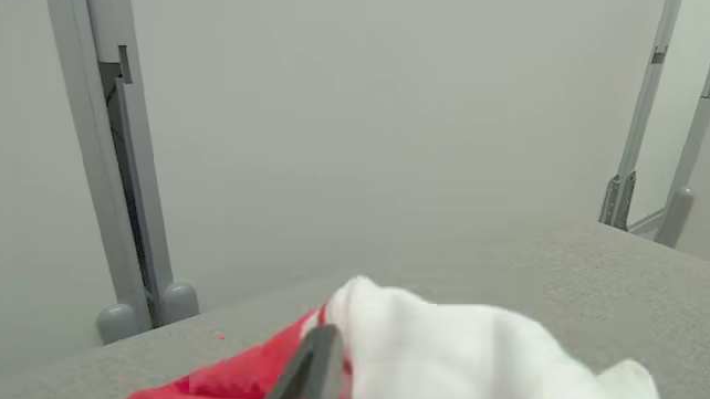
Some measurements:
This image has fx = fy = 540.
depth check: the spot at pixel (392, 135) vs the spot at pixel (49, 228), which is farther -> The spot at pixel (392, 135) is more distant.
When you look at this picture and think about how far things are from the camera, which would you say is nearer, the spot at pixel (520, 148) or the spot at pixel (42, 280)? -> The closer one is the spot at pixel (42, 280).
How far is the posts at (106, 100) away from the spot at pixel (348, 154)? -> Estimated: 28.8 centimeters.
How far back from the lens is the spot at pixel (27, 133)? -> Roughly 54.4 centimeters.
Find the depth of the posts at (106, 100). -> The depth is 58.8 centimeters.
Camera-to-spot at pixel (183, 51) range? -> The spot at pixel (183, 51) sits about 61.0 centimeters away.
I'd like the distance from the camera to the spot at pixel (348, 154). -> It's 75.4 centimeters away.
